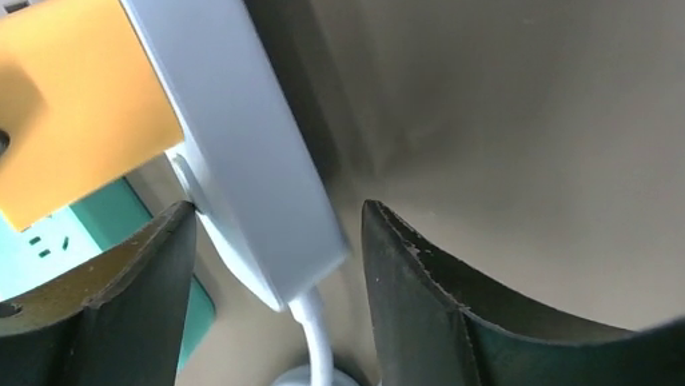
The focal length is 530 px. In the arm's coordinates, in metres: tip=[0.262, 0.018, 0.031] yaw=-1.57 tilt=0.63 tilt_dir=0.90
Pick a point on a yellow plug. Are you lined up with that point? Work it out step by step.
Yellow plug: at (58, 72)
Where the gripper would land if it went straight down: (277, 211)
Gap right in the picture ≈ -0.030 m
Gap up in the picture ≈ 0.049 m
Picture right, in the arm's axes = (cos(yaw), sin(yaw)) = (cos(-1.57), sin(-1.57)) = (0.001, -1.000)
Picture up, in the arm's axes = (-sin(yaw), cos(yaw)) = (1.000, 0.001)
Move = gap right · picture right + gap up · picture up = -0.030 · (0.001, -1.000) + 0.049 · (1.000, 0.001) = (0.049, 0.030) m
Goal = tip + move = (0.262, 0.018) + (0.049, 0.030) = (0.311, 0.048) m
Distance to move = √(0.049² + 0.030²) = 0.057 m
Lined up (within 0.02 m)? 0.057 ≥ 0.02, so no
